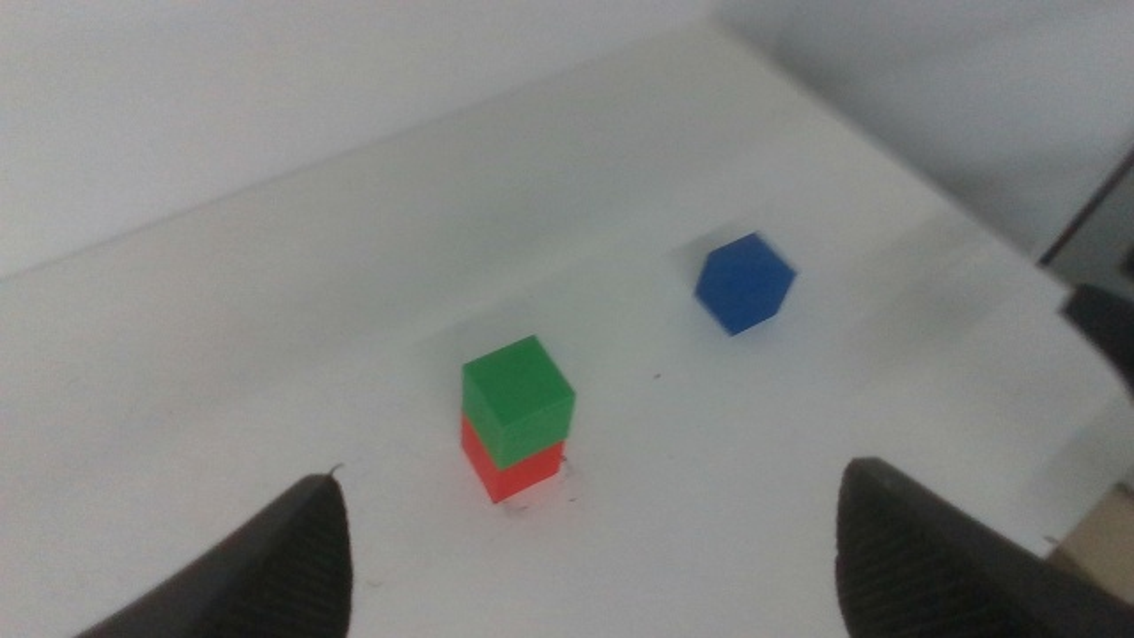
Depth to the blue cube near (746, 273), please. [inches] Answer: That's 23.9 inches.
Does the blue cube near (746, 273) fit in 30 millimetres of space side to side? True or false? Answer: False
